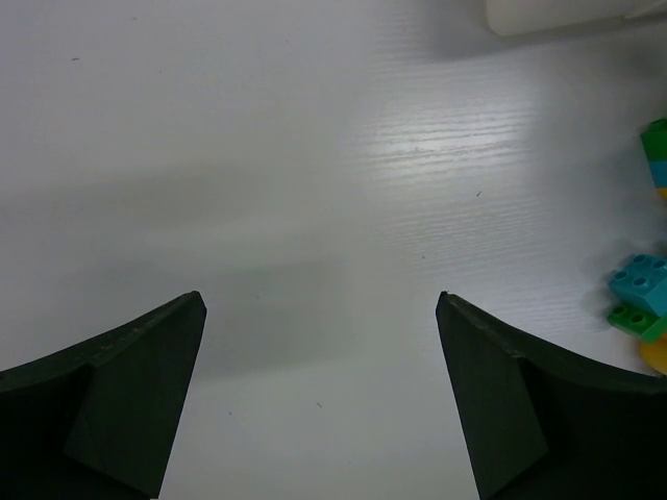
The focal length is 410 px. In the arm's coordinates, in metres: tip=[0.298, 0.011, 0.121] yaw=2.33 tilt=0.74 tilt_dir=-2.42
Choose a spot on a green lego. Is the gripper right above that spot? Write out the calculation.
Green lego: at (628, 318)
Where the gripper would land: (319, 255)
Offset right in the image: about 0.204 m
Offset up in the image: about -0.043 m
Image right, in the arm's axes = (cos(yaw), sin(yaw)) = (cos(2.33), sin(2.33)) = (-0.688, 0.725)
Image up, in the arm's axes = (-sin(yaw), cos(yaw)) = (-0.725, -0.688)
Move = offset right * image right + offset up * image up = 0.204 * (-0.688, 0.725) + (-0.043) * (-0.725, -0.688) = (-0.109, 0.177) m
Goal = tip + move = (0.298, 0.011) + (-0.109, 0.177) = (0.189, 0.188) m
Distance to move = sqrt((-0.109)^2 + 0.177^2) = 0.208 m
Lined up (within 0.02 m)? 0.208 >= 0.02, so no
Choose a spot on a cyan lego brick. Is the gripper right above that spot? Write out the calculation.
Cyan lego brick: at (640, 283)
Where the gripper would land: (319, 255)
Offset right in the image: about 0.207 m
Offset up in the image: about -0.019 m
Image right, in the arm's axes = (cos(yaw), sin(yaw)) = (cos(2.33), sin(2.33)) = (-0.688, 0.725)
Image up, in the arm's axes = (-sin(yaw), cos(yaw)) = (-0.725, -0.688)
Move = offset right * image right + offset up * image up = 0.207 * (-0.688, 0.725) + (-0.019) * (-0.725, -0.688) = (-0.129, 0.163) m
Goal = tip + move = (0.298, 0.011) + (-0.129, 0.163) = (0.169, 0.174) m
Distance to move = sqrt((-0.129)^2 + 0.163^2) = 0.208 m
Lined up (within 0.02 m)? 0.208 >= 0.02, so no
